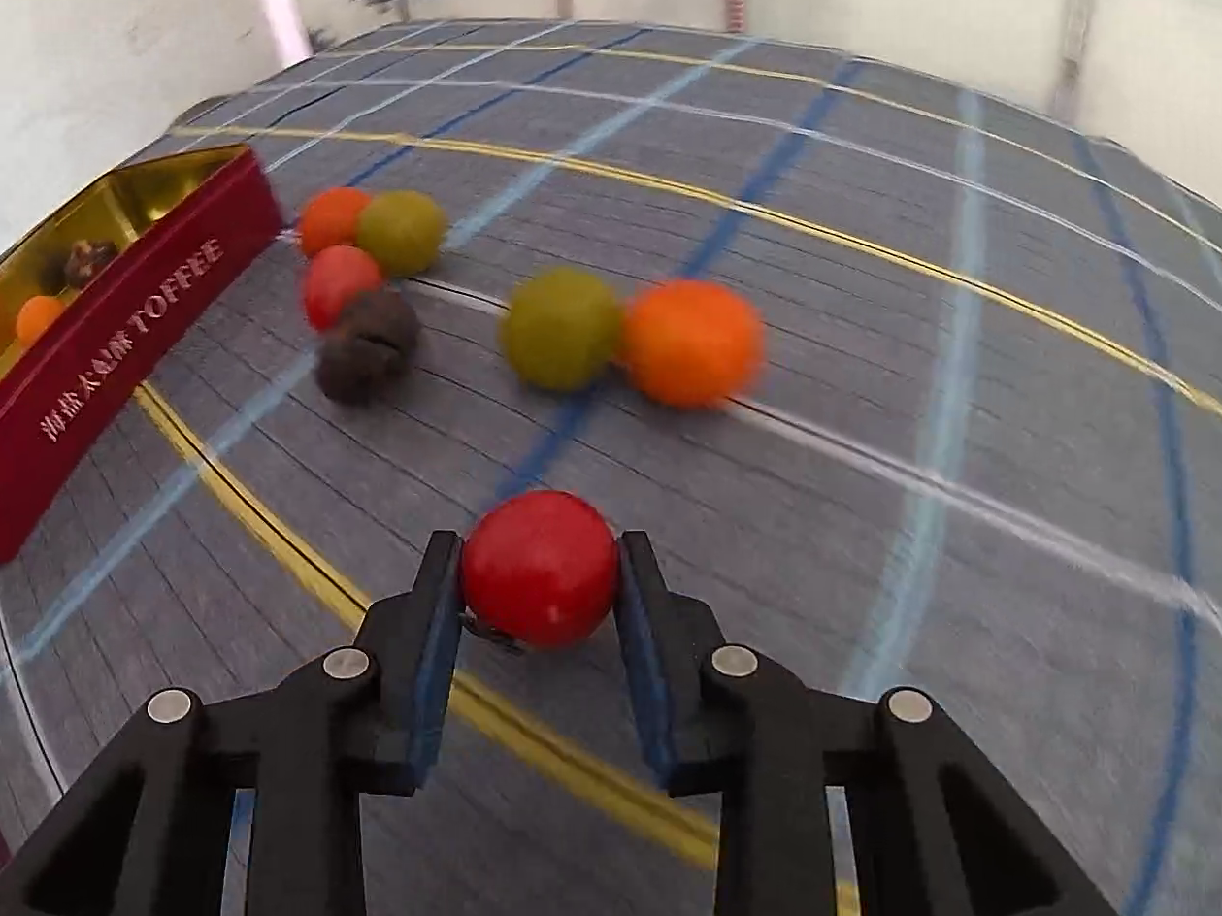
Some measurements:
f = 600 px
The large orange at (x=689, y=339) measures 3.9 cm across.
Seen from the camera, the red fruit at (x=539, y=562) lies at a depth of 10.5 cm.
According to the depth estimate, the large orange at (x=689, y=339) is 15.3 cm from the camera.
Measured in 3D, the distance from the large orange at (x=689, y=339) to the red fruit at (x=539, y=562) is 7.7 cm.
